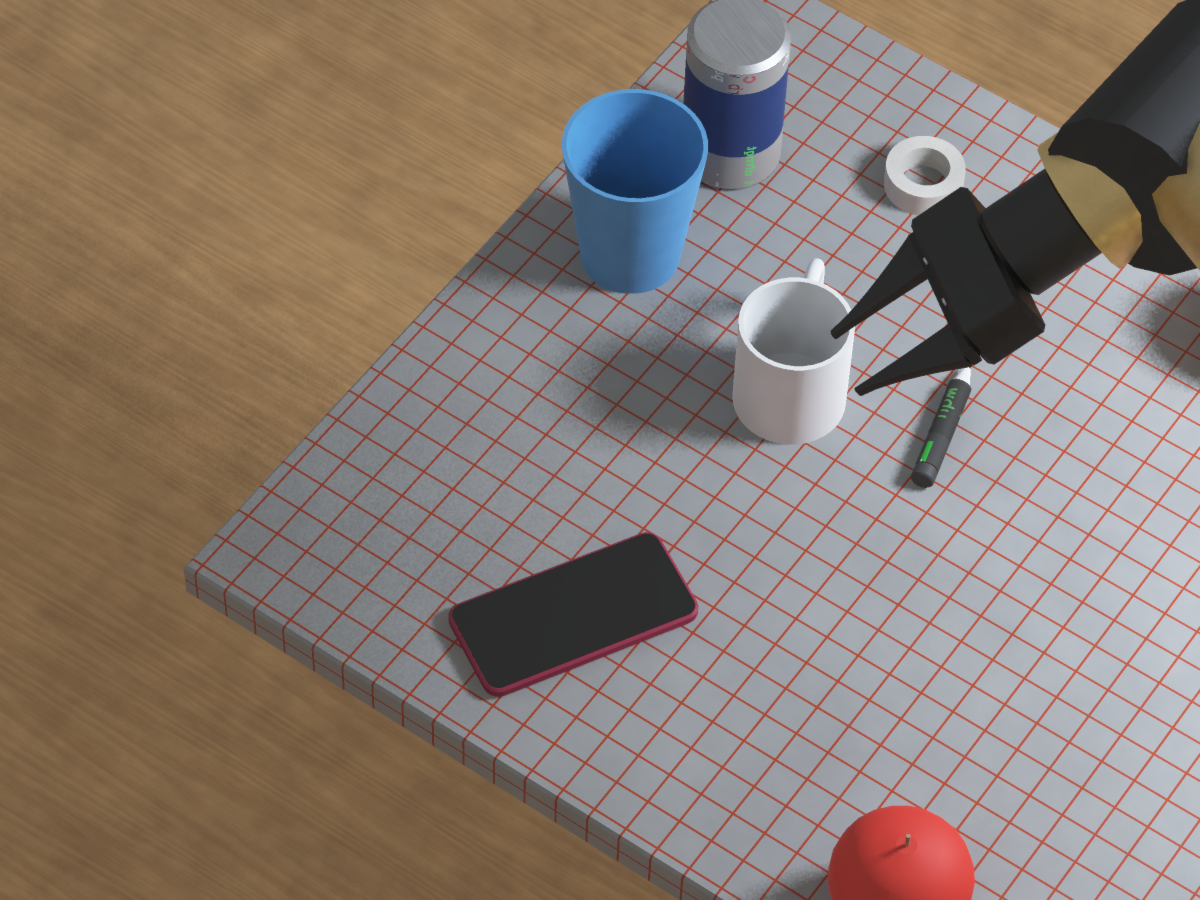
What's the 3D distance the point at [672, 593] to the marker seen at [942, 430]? 0.21 metres
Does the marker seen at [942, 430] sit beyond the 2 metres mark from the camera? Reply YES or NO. YES
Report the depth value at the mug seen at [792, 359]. It's roughly 2.48 metres from the lens.
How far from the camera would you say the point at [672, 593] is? The point at [672, 593] sits about 2.37 metres away.
